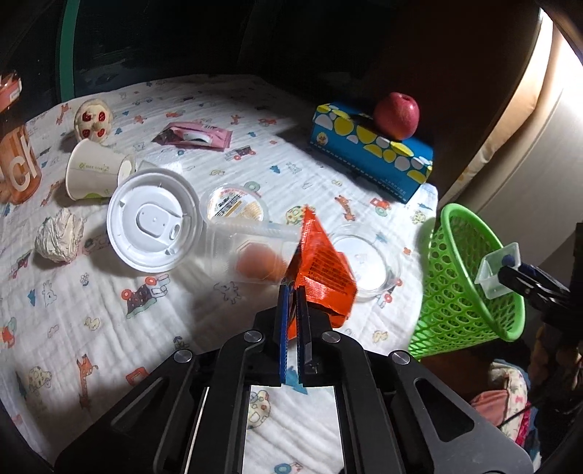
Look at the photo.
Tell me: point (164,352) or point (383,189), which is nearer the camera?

Going with point (164,352).

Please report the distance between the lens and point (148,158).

Somewhere near 27.0 centimeters.

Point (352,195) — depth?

Around 33.8 centimeters.

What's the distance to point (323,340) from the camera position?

Around 7.7 centimeters.

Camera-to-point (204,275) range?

Somewhere near 19.7 centimeters.

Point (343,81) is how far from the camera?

Maybe 54.5 centimeters.

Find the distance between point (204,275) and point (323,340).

15.3 centimeters or so.

